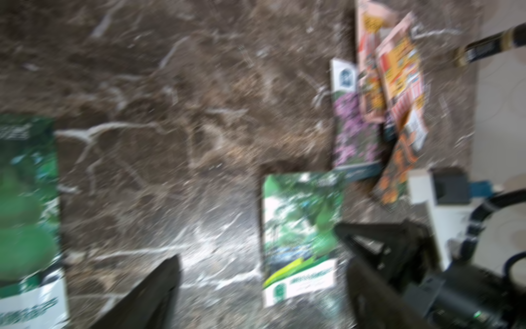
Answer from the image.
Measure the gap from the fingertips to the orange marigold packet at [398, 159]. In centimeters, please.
35.4 centimetres.
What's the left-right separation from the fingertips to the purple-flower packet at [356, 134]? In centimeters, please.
Right by 15.2 centimetres.
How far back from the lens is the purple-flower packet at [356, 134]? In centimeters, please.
29.2 centimetres.
